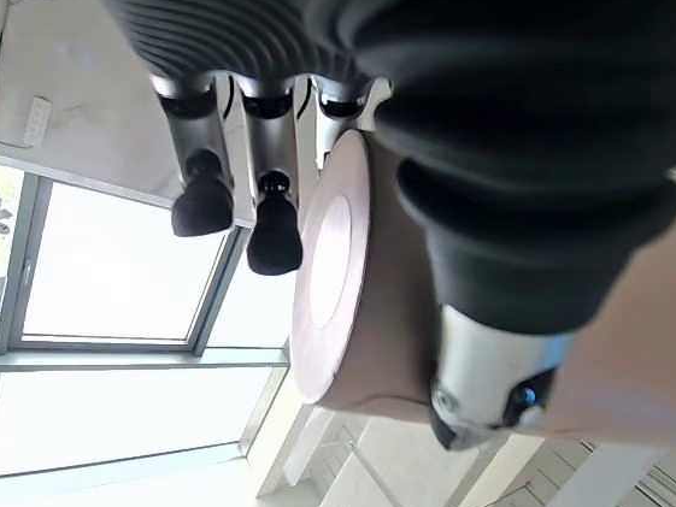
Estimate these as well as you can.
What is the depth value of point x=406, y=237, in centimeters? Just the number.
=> 9.1
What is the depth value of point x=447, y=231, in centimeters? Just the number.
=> 6.3
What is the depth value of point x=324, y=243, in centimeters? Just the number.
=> 12.2
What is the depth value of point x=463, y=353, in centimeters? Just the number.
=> 8.0
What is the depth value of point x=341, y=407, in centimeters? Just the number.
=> 10.6
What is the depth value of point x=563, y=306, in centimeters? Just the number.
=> 6.6
